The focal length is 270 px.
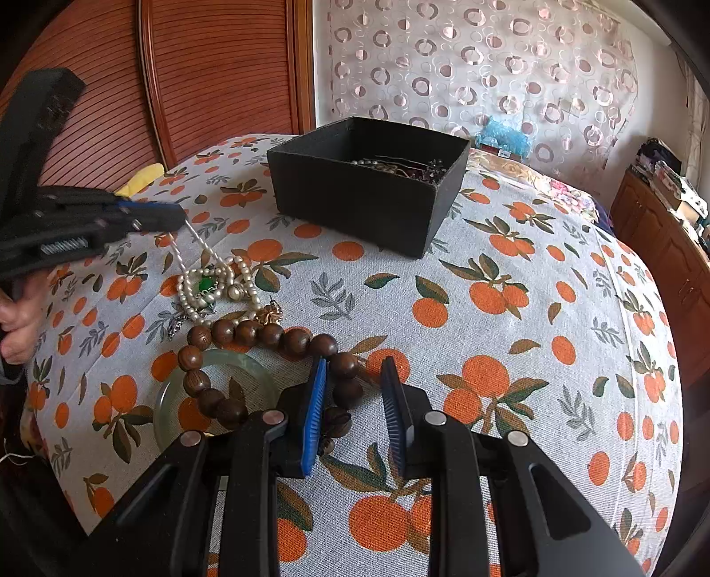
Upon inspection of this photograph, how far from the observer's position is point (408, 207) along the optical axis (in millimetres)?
152

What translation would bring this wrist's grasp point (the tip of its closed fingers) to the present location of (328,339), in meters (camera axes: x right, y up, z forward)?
(-0.013, 0.017, 0.000)

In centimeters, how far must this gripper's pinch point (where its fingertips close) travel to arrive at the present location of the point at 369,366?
0.8

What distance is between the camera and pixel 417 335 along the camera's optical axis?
142 millimetres

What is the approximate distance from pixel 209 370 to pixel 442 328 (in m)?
0.13

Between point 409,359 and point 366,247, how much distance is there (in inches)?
3.41

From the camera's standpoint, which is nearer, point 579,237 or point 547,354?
point 547,354

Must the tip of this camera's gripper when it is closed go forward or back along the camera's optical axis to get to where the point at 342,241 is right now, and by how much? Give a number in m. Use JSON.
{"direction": "forward", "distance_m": 0.062}

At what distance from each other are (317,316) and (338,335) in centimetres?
1.7

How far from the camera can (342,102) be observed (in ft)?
5.81

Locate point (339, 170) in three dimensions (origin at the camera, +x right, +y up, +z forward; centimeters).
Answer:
(-0.9, 8.1, 15.7)

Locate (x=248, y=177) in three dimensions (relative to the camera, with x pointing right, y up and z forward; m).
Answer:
(-0.119, 0.137, 0.270)

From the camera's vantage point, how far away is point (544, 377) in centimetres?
12.2

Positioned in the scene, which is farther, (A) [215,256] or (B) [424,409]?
(A) [215,256]

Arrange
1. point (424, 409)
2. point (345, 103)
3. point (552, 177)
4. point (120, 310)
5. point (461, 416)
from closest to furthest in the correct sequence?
point (424, 409), point (461, 416), point (120, 310), point (552, 177), point (345, 103)

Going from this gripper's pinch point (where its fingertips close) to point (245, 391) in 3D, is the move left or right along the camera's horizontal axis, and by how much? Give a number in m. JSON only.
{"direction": "left", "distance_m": 0.054}

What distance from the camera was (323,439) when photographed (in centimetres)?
10.2

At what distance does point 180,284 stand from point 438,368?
17.0cm

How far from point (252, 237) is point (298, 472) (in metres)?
0.18

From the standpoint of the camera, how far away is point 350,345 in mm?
138

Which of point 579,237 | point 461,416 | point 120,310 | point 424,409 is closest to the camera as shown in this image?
point 424,409

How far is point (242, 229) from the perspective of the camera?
20.4 centimetres

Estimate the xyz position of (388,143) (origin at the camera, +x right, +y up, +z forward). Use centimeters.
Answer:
(3.5, 15.8, 24.2)

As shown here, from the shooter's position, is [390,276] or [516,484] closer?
[516,484]

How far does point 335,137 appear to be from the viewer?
0.23 m

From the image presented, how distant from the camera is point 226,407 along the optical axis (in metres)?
0.10
